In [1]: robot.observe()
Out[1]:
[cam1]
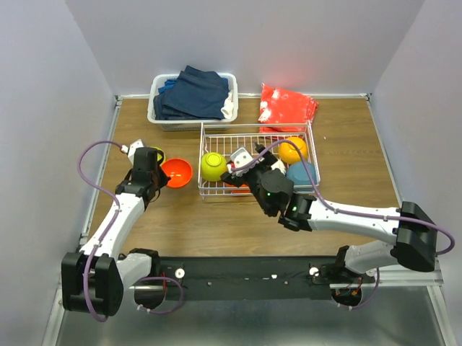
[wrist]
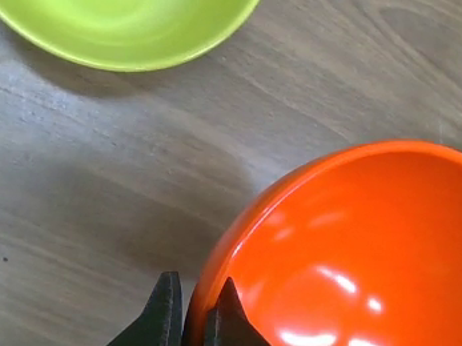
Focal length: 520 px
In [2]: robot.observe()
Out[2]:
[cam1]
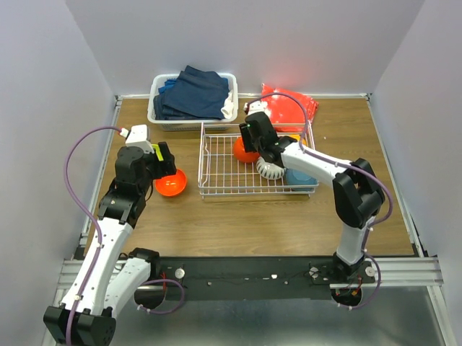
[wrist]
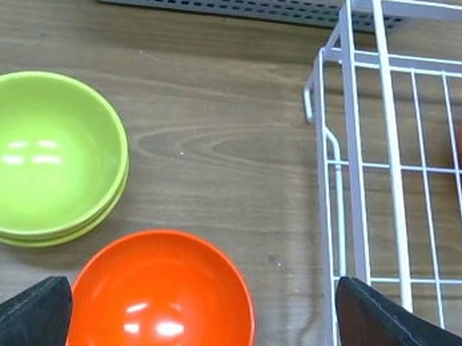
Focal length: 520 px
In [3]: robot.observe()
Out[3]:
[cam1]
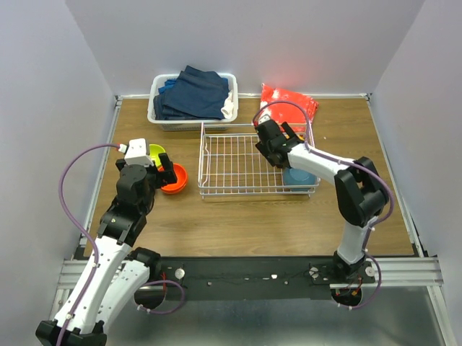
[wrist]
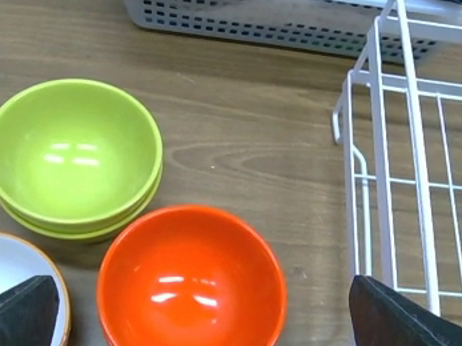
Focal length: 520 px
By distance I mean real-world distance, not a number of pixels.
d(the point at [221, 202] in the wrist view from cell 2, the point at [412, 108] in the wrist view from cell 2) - 19.4 cm
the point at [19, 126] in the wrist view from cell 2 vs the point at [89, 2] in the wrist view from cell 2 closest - the point at [19, 126] in the wrist view from cell 2
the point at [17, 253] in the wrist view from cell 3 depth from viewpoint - 31.6 cm
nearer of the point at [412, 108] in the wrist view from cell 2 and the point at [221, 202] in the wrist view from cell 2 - the point at [221, 202] in the wrist view from cell 2
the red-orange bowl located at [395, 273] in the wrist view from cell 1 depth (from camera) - 17.4 cm
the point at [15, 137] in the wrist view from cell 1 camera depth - 21.5 cm
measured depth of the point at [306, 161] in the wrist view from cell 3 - 43.6 cm
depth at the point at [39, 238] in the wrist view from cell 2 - 30.3 cm
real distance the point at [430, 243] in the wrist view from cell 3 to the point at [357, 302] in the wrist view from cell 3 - 12.7 cm
